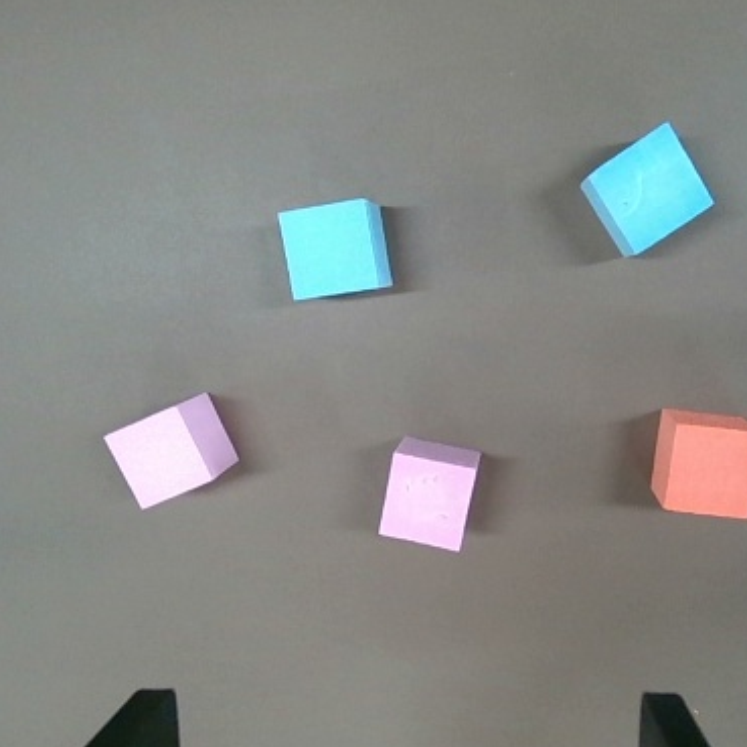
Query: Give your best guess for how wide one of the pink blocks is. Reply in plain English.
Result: About 8.2 centimeters across.
